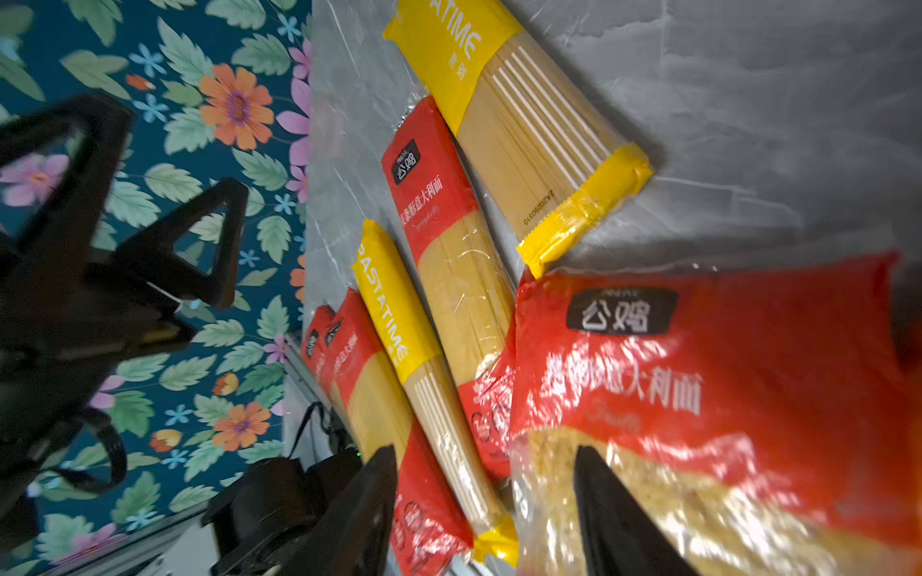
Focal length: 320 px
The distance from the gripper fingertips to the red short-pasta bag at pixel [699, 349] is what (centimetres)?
Around 9.4 centimetres, I'd say.

